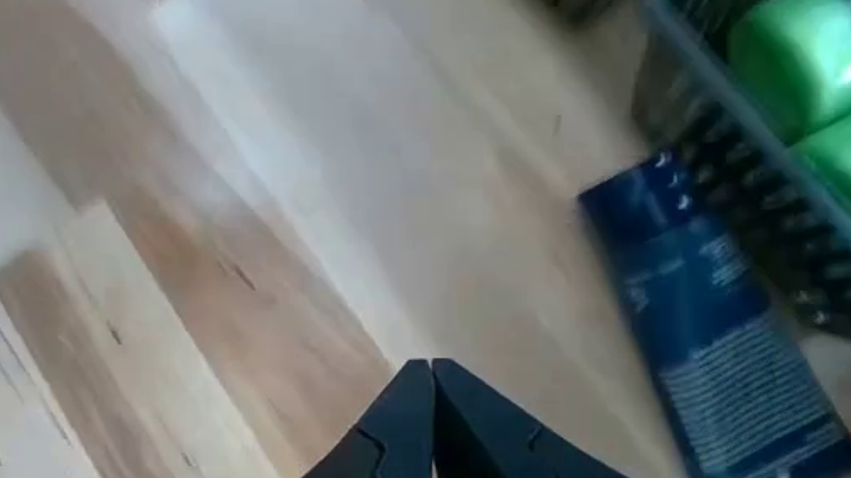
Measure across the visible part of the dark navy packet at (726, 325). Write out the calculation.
Real size ≈ 3.5 cm
Endpoints: (647, 368), (771, 301)
Apparent size = √((771 - 647)² + (368 - 301)²) = 141 px
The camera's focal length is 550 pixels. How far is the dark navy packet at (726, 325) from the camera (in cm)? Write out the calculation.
Distance = focal length × real size / apparent size = 550 × 3.5 / 141 = 13.7 cm
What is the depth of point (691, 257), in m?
0.137
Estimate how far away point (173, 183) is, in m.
0.171
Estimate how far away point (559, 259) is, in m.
0.162
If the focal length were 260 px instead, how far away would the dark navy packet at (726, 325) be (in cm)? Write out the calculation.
Distance = focal length × real size / apparent size = 260 × 3.5 / 141 = 6.5 cm
